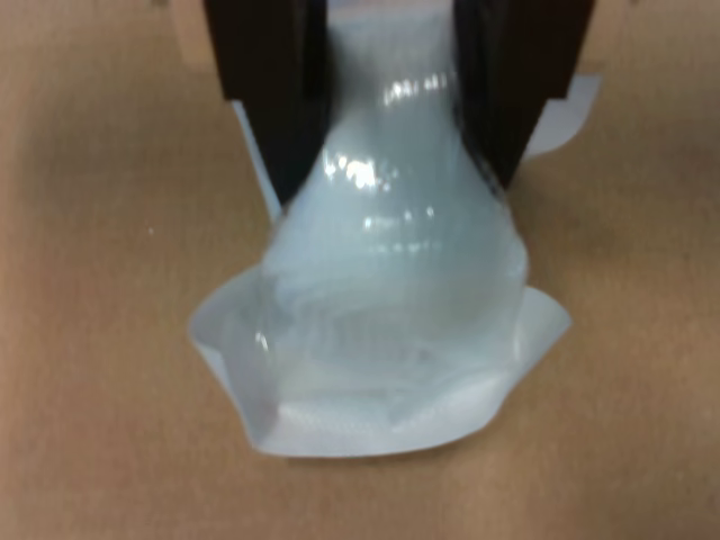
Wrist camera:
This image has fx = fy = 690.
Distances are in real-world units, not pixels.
Input: Based on this photo, what's the distance between the point at (95, 43) and the point at (587, 186)? Reply in plain English.
Output: 10.6cm or so.
Input: The point at (95, 43) — depth? Reply in plain English.
Output: Around 14.9cm.
Input: Could you estimate how far the point at (167, 480) is from the camera? Reply in plain English.
Output: I'd estimate 11.3cm.
